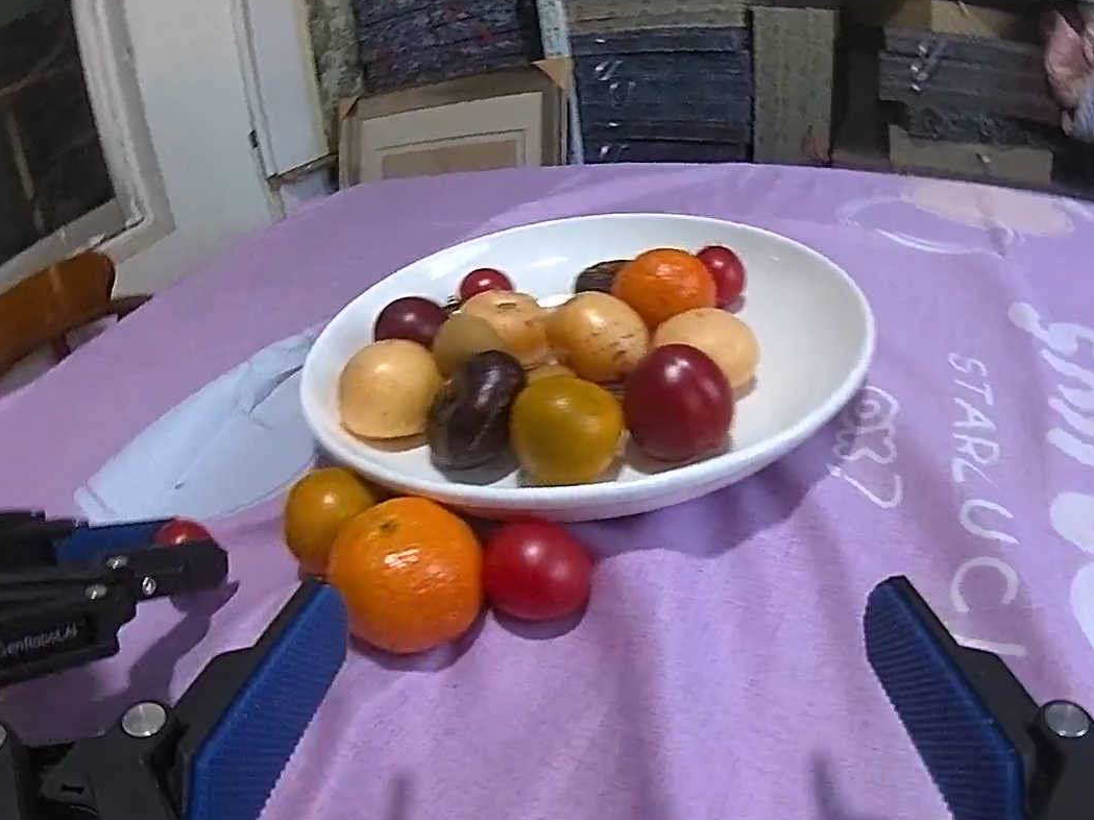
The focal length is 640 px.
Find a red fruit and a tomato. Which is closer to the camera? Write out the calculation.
Red fruit: at (680, 405), depth ≈ 21.5 cm
Tomato: at (536, 570), depth ≈ 18.1 cm
Depths: 18.1 < 21.5
Closer: tomato
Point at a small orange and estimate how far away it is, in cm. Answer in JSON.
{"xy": [403, 565], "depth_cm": 16.7}
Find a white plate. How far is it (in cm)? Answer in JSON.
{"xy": [808, 311], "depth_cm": 29.6}
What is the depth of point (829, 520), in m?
0.21
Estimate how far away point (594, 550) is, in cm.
20.0
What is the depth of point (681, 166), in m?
0.62
